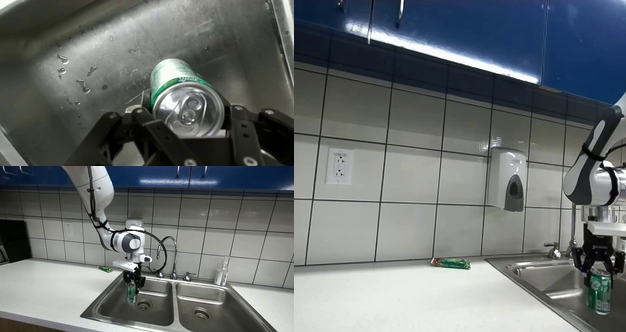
sensor-to-pixel <96, 130> distance ... 10.1cm
depth offset pixel <265, 6> relative to the can at <176, 72> ... 3.7cm
pixel <4, 122> range from camera ... 24.1cm
pixel <140, 119> depth value ... 11.2cm
pixel <6, 106> to pixel <272, 70> depth separation ... 3.7cm
